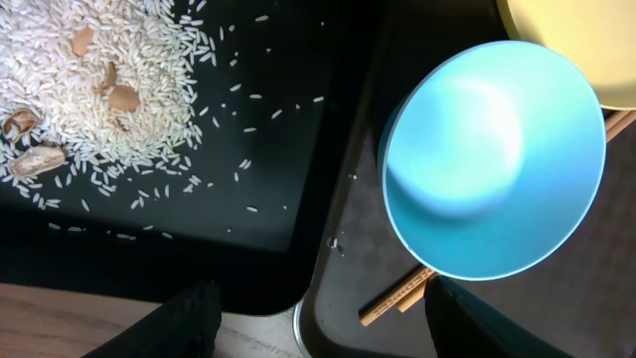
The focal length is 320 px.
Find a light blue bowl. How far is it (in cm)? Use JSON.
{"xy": [491, 154], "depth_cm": 20.4}
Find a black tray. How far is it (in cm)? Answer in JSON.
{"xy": [256, 259], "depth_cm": 20.1}
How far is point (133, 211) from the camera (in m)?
0.185
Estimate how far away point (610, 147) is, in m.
0.220
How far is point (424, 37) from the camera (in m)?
0.187
